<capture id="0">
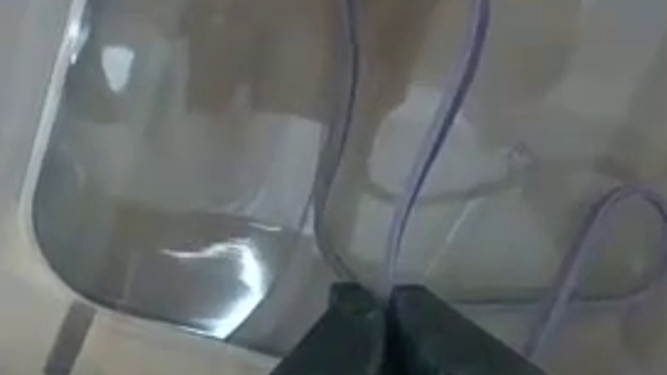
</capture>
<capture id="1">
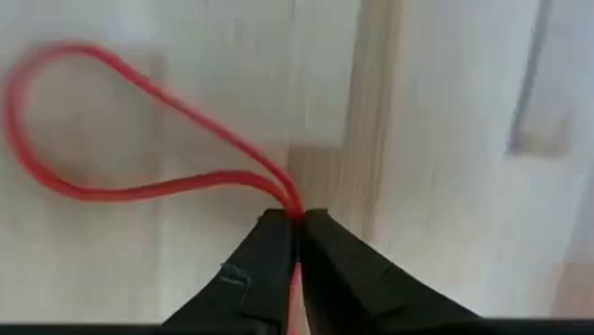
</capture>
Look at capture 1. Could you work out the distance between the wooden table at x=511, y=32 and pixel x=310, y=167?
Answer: 5.9 cm
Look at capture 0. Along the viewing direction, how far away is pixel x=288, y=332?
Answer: 17.6 cm
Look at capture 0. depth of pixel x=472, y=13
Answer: 14.9 cm
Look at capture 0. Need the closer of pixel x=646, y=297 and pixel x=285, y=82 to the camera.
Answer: pixel x=285, y=82
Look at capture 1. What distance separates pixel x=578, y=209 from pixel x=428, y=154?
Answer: 4.8 cm
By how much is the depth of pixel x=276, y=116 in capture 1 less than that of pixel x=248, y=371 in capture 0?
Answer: 7.0 cm
